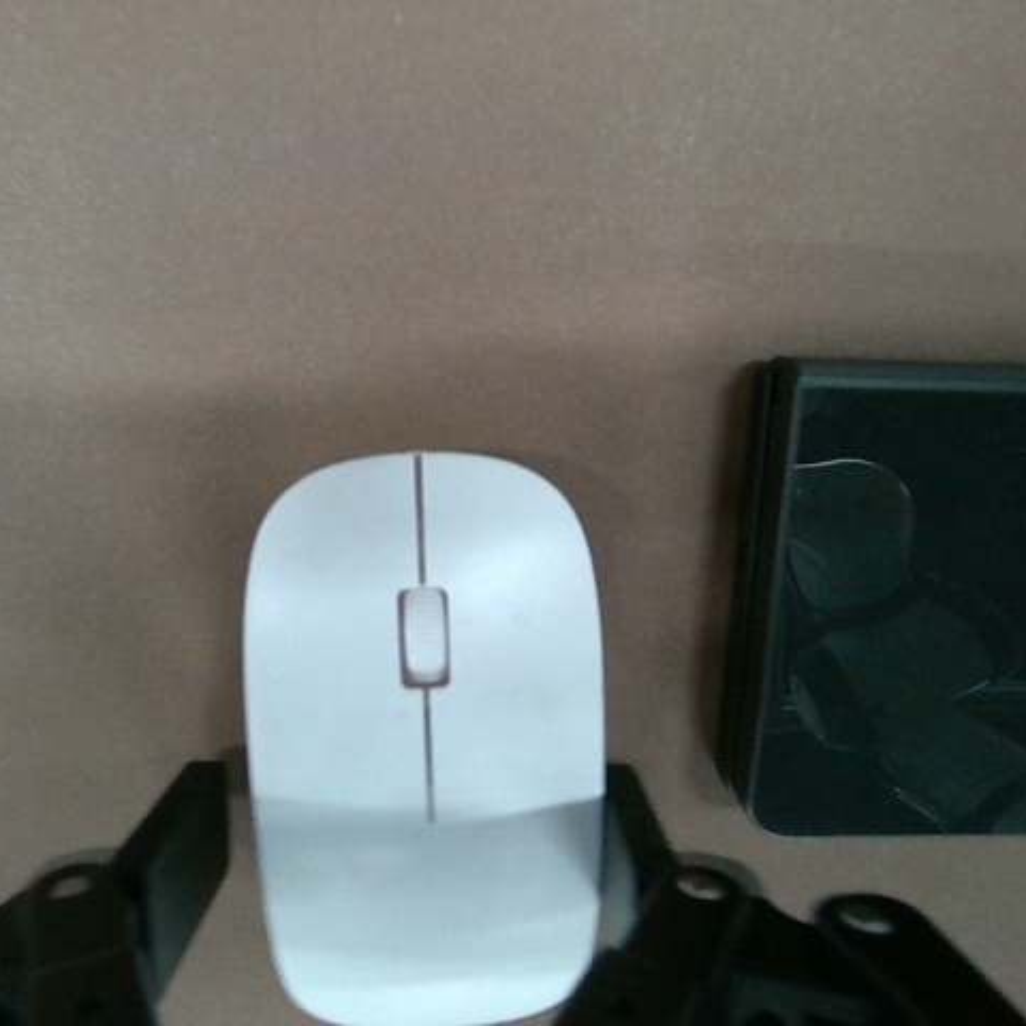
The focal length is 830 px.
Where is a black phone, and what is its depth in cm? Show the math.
Pixel: (937, 597)
Edges: (927, 364), (927, 834)
Span in the image = 834 - 364 = 470 px
Real span: about 8.3 cm
Distance = focal length * real span / span in the image = 830 * 8.3 / 470 = 14.7 cm
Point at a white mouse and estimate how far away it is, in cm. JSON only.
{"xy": [422, 687], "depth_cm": 12.6}
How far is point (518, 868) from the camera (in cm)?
13.2
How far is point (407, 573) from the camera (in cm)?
12.5
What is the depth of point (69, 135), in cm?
12.7
